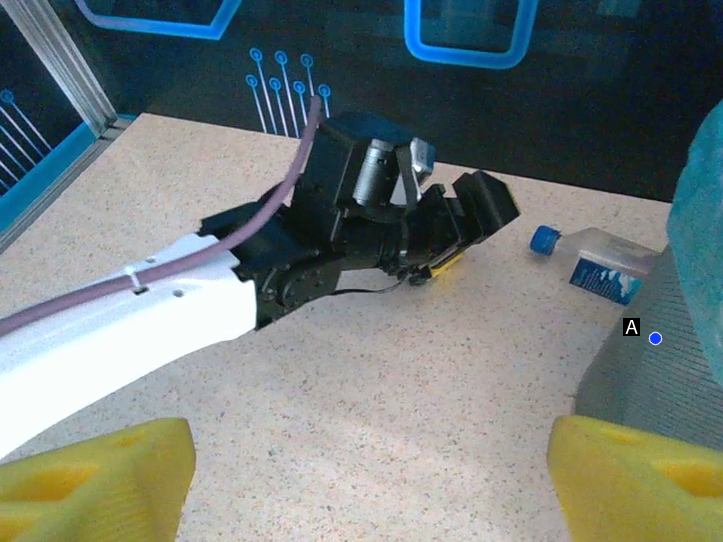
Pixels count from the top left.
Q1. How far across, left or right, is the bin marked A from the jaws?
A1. Close to 6.5 inches to the right.

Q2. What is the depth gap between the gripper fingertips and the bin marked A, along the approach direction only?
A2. I'd say 5.5 inches.

